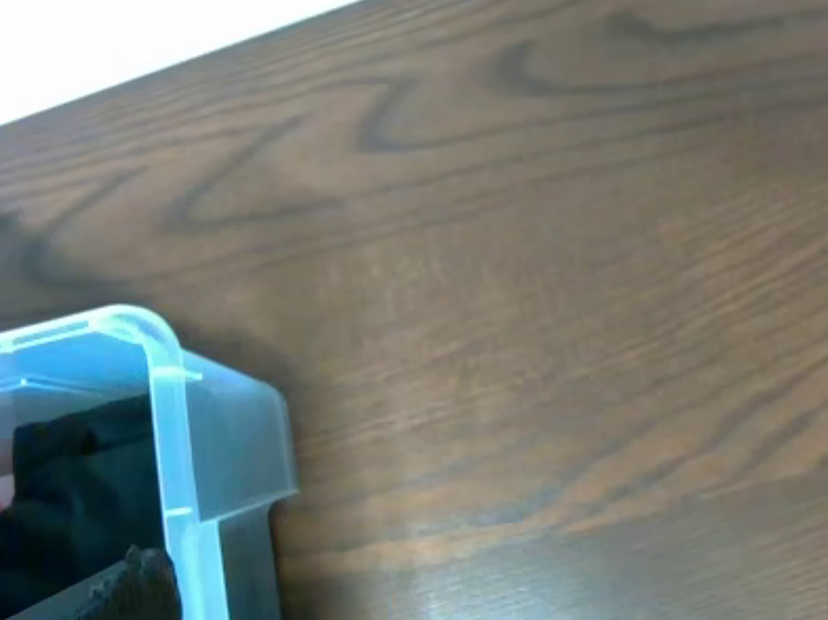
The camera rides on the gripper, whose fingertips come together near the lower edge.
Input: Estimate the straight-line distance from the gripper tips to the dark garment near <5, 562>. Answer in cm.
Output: 39.4
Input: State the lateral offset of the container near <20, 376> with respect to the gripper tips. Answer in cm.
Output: left 22.9
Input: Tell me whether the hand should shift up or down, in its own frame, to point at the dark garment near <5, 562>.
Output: down
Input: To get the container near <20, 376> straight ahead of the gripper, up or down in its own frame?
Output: down
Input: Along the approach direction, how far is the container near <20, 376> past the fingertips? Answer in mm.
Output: 206
